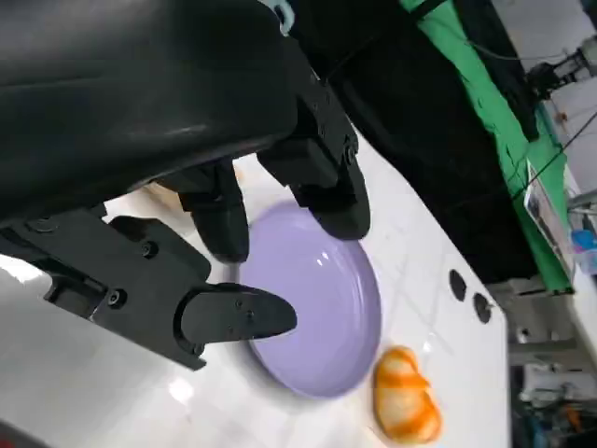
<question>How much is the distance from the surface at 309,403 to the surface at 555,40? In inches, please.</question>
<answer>Just about 80 in.</answer>
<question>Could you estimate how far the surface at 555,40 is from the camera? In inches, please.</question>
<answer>The depth is 66 in.</answer>
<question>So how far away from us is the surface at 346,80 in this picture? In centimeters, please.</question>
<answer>About 85 cm from the camera.</answer>
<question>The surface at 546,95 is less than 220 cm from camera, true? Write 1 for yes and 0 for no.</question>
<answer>1</answer>
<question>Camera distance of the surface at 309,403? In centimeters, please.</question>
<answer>35 cm, roughly.</answer>
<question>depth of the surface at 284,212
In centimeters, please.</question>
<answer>Approximately 40 cm.</answer>
